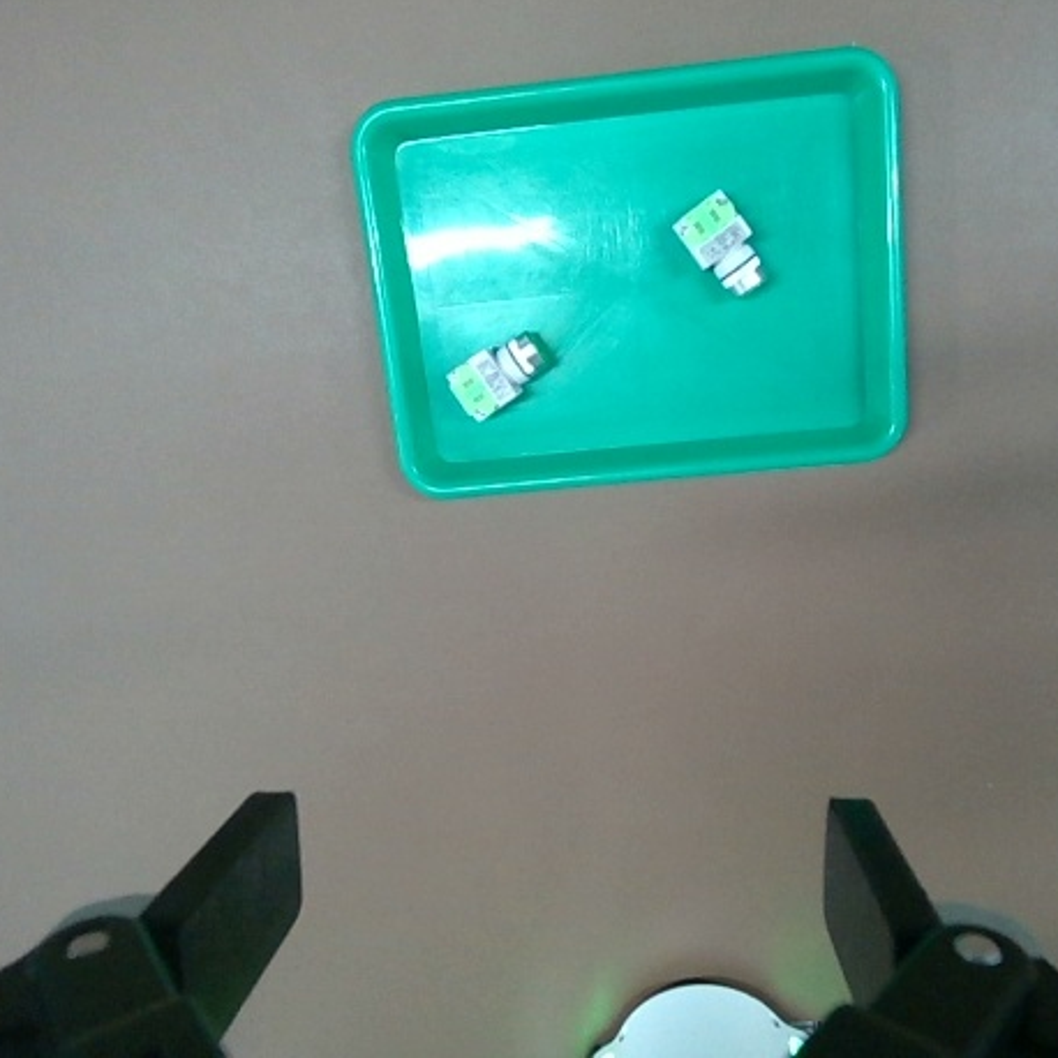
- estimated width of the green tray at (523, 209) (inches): 13.2
